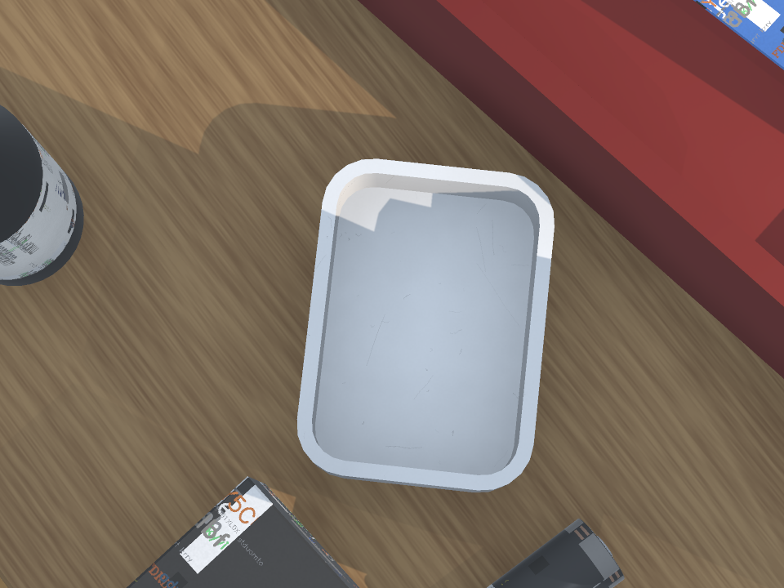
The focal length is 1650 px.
Along the viewing direction, how far away is the tray at pixel [426, 326]? Answer in centimeters. Digits only. -> 59.5
Could you estimate how far the spot at [577, 342] is from the camera? Answer in centimeters. Digits only. -> 59.7
Which is the more faraway one, the spot at [46, 144] or the spot at [14, 147]? -> spot at [46, 144]
For the log: distance between the tray at pixel [426, 326] and the spot at [14, 147]? Answer in centimeters. Digits only. -> 16.4
